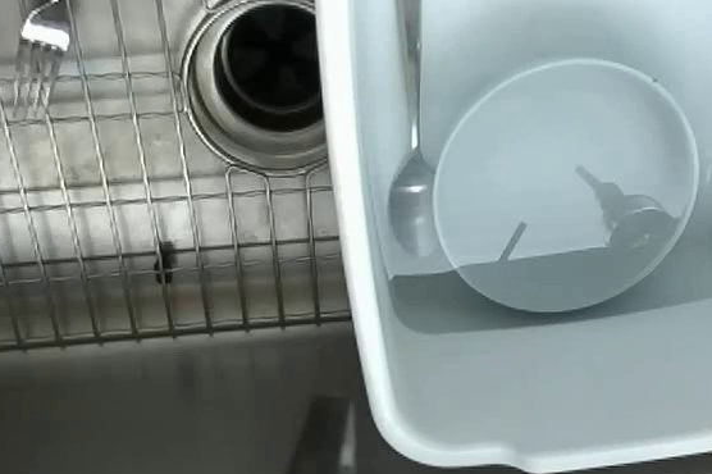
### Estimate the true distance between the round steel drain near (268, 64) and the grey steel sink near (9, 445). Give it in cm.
30.3 centimetres.

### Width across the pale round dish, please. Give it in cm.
16.7 centimetres.

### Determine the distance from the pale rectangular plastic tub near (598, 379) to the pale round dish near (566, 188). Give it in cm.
12.6 centimetres.

